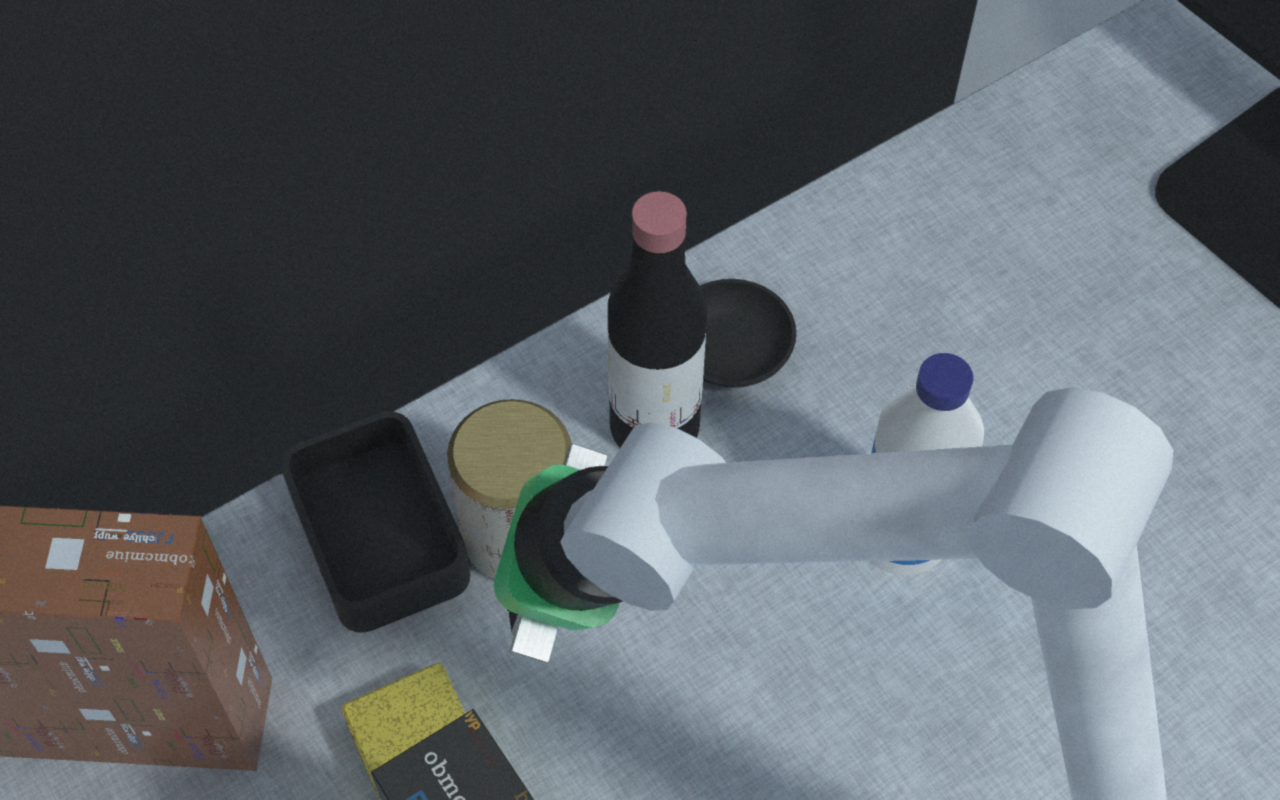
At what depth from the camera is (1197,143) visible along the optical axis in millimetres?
1326

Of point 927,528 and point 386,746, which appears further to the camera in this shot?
point 386,746

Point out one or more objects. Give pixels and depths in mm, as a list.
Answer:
- bottle (656, 326): 1057 mm

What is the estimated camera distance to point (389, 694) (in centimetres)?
107.1

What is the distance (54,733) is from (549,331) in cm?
41.4

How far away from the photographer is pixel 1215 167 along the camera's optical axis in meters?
1.30

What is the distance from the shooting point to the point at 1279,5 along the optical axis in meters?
1.20

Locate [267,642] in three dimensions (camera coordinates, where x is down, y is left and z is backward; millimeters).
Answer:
(150, 230, -1119)

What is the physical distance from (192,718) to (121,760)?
97mm

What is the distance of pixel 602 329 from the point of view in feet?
4.07

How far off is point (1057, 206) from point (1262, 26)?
182mm

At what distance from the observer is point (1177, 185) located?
4.242 ft

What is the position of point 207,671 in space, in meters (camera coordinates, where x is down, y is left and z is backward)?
(0.143, 0.227, -0.951)

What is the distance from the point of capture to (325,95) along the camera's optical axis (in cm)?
147.2

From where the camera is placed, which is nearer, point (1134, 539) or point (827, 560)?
point (1134, 539)

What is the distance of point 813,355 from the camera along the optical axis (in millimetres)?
1229

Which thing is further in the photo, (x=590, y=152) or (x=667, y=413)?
(x=590, y=152)

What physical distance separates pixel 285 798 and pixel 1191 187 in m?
0.75
